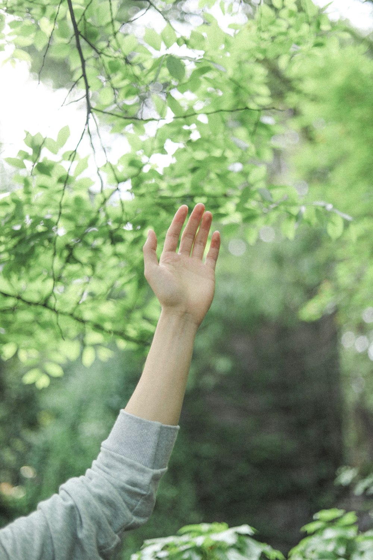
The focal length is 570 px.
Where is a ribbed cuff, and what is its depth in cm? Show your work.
Location: (142, 440)
Opposite edges: (110, 432), (172, 448)
Span in pixels = sqrt((172 - 110)^2 + (448 - 432)^2) = 64 px
Real span ≈ 9.7 cm
Depth = focal length * real span / span in pixels = 570 * 9.7 / 64 = 86.4 cm
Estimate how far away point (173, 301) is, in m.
0.968
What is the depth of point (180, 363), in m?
0.903
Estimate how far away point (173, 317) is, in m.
0.947
